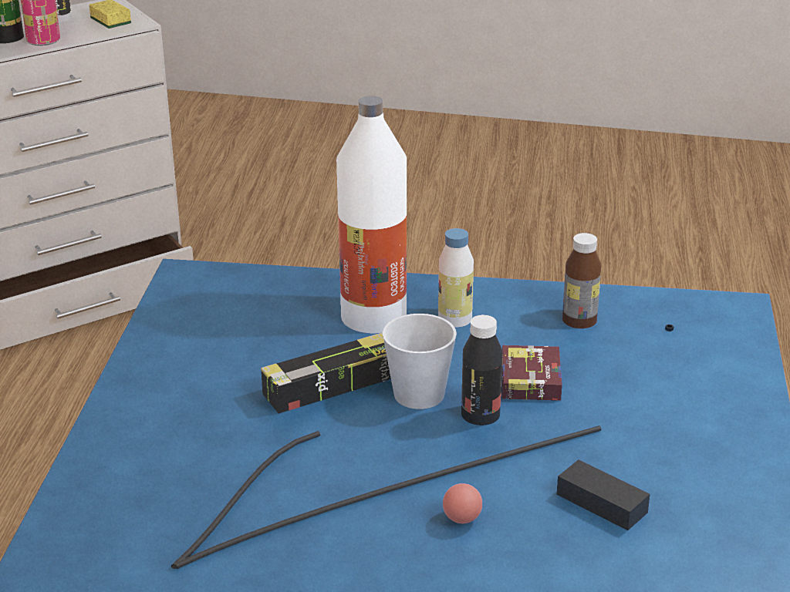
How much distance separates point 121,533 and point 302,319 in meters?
0.466

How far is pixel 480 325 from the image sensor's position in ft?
5.414

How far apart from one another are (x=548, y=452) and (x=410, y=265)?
2.010m

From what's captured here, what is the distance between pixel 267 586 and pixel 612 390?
1.739 feet

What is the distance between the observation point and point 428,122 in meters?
4.408

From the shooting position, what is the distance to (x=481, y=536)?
1.533 metres

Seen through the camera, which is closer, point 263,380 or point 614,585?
point 614,585

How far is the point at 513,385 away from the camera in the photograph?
1.739 metres

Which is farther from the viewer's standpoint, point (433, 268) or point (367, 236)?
point (433, 268)

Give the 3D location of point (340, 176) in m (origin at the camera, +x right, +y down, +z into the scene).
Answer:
(-0.068, -0.150, 1.789)

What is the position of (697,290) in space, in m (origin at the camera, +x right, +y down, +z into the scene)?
(0.415, -0.007, 1.970)

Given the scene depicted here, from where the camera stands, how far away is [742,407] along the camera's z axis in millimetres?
1733

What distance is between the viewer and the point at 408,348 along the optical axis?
5.788ft

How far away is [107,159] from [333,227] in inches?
28.33

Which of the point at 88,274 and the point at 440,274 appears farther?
the point at 88,274

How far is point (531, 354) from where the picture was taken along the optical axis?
5.880 ft

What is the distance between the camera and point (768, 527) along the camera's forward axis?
154.3cm

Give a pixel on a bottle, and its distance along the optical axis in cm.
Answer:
(582, 283), 185.3 cm
